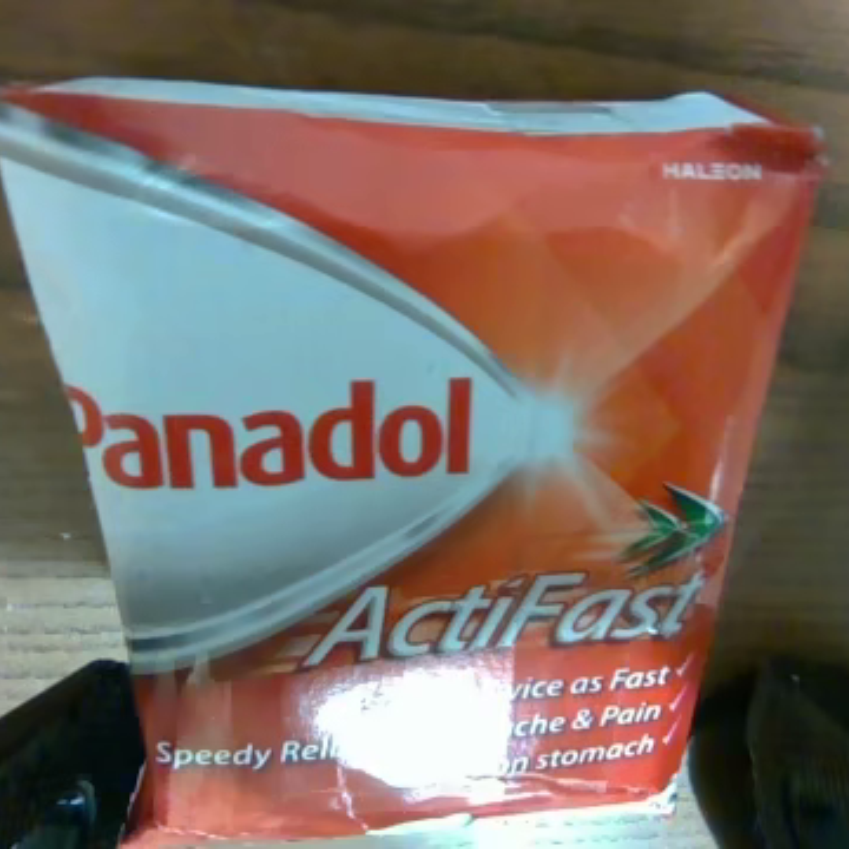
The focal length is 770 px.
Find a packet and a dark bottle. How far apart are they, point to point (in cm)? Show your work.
Packet: pixel (413, 307), depth ≈ 6.0 cm
Dark bottle: pixel (838, 765), depth ≈ 7.6 cm
Gap in the image plane ≈ 6.0 cm
Depth gap = 7.6 - 6.0 = 1.6 cm
Straight-line distance = sqrt(gap in the image plane^2 + depth gap^2) = sqrt(6.0^2 + 1.6^2) = 6.2 cm
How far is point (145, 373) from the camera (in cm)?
5.9
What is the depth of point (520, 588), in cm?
7.0
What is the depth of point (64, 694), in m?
0.08
